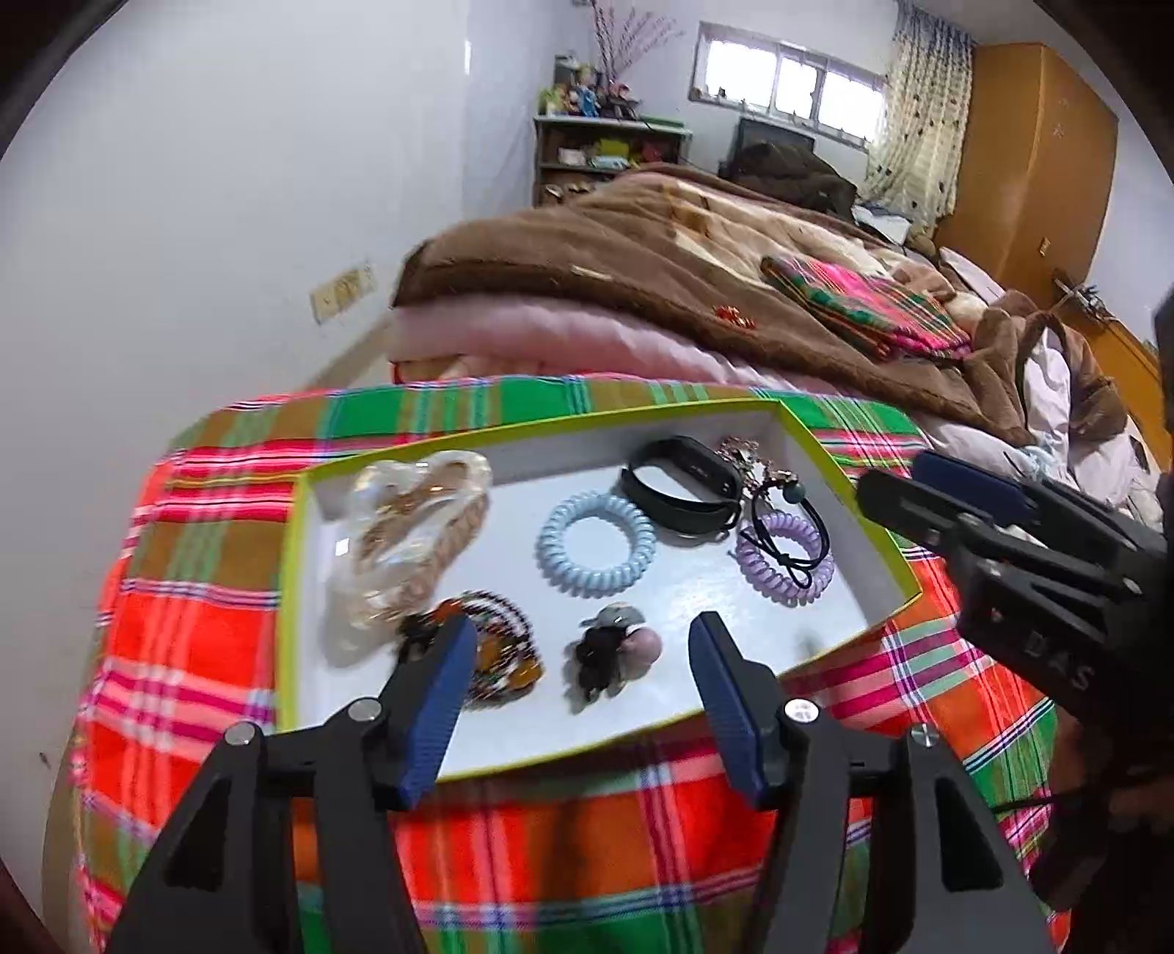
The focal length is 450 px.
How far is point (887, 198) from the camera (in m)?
1.55
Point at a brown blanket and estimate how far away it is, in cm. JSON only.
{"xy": [666, 246], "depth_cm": 53.3}
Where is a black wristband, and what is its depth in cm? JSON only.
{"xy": [695, 518], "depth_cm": 21.5}
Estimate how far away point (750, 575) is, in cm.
20.8
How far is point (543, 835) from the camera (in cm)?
13.2
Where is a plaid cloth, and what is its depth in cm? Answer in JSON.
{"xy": [511, 862], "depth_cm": 12.3}
